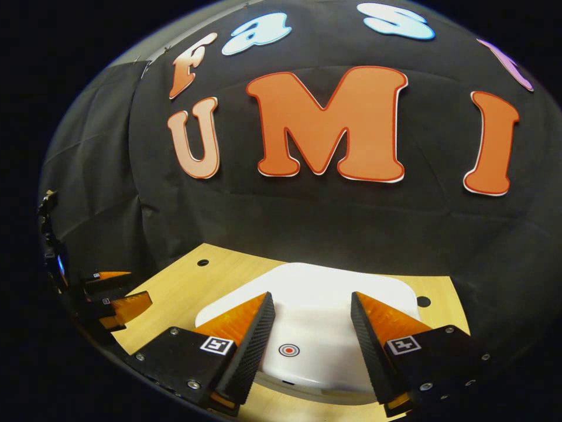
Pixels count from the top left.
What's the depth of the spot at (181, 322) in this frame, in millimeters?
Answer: 383 mm
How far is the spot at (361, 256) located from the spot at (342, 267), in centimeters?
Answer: 8.6 cm
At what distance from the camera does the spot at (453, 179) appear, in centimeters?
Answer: 24.7 cm
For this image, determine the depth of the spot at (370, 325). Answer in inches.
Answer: 3.2 in
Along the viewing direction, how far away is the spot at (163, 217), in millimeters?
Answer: 736 mm
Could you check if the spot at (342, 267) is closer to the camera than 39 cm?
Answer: No
